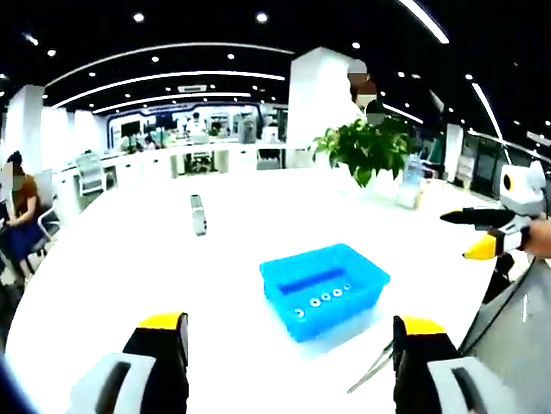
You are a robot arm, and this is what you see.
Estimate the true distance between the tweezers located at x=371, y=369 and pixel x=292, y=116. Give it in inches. 148.5 in
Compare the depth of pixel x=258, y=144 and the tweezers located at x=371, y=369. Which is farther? pixel x=258, y=144
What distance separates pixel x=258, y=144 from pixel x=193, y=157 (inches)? 88.9 in
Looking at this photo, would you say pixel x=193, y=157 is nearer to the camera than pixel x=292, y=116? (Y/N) N
